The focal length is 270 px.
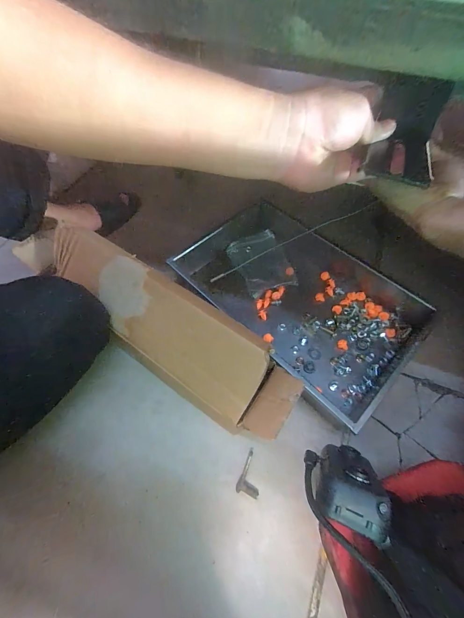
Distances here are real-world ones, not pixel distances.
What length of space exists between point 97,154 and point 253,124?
0.408 ft

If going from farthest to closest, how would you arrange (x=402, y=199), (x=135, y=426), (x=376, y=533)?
1. (x=135, y=426)
2. (x=402, y=199)
3. (x=376, y=533)

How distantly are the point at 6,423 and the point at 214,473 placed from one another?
312 millimetres

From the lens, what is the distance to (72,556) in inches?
13.72

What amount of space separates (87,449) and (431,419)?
1.736 feet

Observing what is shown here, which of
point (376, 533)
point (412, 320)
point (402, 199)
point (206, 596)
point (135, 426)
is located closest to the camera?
point (376, 533)

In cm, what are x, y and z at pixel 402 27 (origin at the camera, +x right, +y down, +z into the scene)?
(13.7, -22.6, 22.0)

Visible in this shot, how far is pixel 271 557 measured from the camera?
34.4 centimetres

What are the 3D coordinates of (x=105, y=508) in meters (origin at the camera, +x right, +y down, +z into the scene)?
(-0.173, 0.274, 0.375)

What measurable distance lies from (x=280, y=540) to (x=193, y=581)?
11.8 cm

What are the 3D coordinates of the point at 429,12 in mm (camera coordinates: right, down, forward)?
(150, -224, 207)

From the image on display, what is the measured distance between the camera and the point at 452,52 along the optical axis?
0.700ft

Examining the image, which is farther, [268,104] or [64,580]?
[64,580]

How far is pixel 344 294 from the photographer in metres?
0.54

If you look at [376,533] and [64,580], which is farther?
[64,580]

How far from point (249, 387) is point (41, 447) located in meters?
0.32

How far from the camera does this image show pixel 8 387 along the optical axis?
41.7 cm

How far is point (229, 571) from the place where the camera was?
0.34 meters

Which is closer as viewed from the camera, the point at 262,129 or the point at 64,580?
the point at 262,129

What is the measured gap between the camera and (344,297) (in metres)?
0.54

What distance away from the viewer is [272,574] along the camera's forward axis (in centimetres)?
33.6

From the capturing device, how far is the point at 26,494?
370 millimetres

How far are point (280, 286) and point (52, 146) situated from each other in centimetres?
41.9
